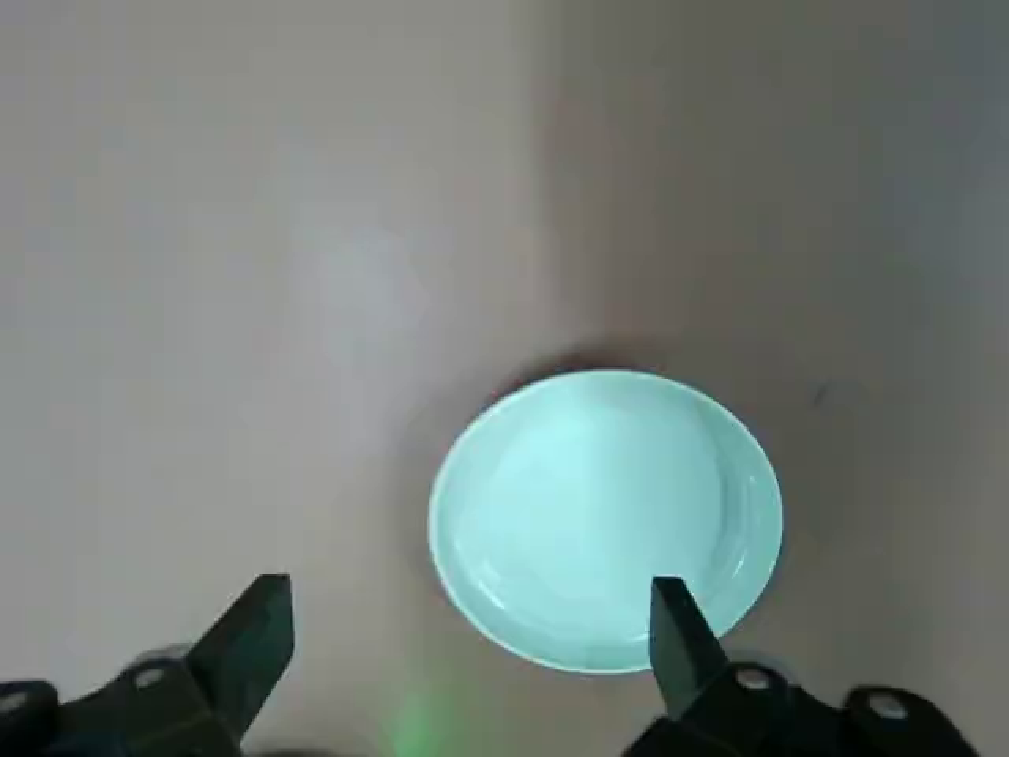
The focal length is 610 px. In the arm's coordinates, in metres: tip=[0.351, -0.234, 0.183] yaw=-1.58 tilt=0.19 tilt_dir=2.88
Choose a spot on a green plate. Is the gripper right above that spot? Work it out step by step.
Green plate: at (606, 518)
Going straight down, the gripper lands at: (514, 375)
Offset right in the image ~ 0.053 m
Offset up in the image ~ -0.087 m
Image right, in the arm's axes = (cos(yaw), sin(yaw)) = (cos(-1.58), sin(-1.58)) = (-0.009, -1.000)
Image up, in the arm's axes = (-sin(yaw), cos(yaw)) = (1.000, -0.009)
Move = offset right * image right + offset up * image up = 0.053 * (-0.009, -1.000) + (-0.087) * (1.000, -0.009) = (-0.087, -0.052) m
New position = tip + move = (0.351, -0.234) + (-0.087, -0.052) = (0.264, -0.286) m
Distance to move = sqrt((-0.087)**2 + (-0.052)**2) = 0.101 m
Lined up (within 0.02 m)? 0.101 >= 0.02, so no
